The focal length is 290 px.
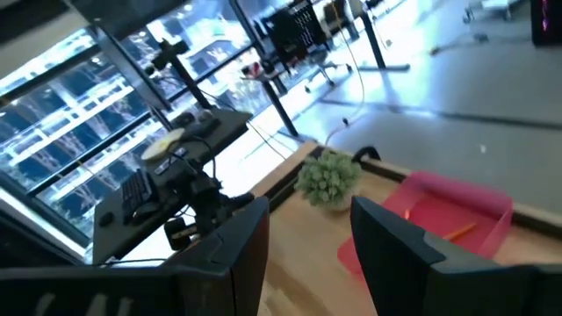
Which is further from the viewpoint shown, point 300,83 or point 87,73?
point 300,83

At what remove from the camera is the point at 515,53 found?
2.36 meters

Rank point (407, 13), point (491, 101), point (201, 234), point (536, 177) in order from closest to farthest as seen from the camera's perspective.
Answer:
point (201, 234)
point (536, 177)
point (491, 101)
point (407, 13)

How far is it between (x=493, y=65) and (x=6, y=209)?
181.89 inches

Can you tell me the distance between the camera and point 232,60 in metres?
3.55

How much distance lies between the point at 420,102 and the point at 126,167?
3382 millimetres

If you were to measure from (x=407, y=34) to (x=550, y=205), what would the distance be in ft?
10.27

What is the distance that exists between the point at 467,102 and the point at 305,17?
1.45 meters

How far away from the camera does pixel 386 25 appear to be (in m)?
3.87

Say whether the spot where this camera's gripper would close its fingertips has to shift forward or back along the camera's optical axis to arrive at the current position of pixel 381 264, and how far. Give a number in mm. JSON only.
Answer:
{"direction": "back", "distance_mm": 28}

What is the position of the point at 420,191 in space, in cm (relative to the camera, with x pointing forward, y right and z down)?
(60.9, 28.8, 7.0)

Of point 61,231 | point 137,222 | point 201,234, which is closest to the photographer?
point 201,234

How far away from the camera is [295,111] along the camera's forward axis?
3594 millimetres

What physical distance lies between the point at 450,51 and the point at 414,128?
1.29m

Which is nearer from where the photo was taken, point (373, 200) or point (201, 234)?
point (201, 234)

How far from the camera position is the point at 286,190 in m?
0.86

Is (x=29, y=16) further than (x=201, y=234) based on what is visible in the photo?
Yes

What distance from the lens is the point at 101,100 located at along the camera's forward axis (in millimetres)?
3245

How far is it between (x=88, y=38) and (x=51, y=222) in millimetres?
2113

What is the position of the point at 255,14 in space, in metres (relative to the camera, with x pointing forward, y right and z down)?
(3.489, -0.378, -1.778)

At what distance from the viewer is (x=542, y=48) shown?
2243mm

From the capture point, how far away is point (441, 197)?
585 mm

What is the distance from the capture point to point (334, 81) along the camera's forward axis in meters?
3.77

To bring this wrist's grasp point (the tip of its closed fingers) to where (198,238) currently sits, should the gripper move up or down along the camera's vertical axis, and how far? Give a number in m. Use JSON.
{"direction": "down", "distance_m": 0.141}

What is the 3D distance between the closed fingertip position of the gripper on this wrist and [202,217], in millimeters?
499

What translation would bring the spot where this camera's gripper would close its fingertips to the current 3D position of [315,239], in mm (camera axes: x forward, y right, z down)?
(560, 59, 169)

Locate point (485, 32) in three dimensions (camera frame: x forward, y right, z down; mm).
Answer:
(2869, 2025, -1284)
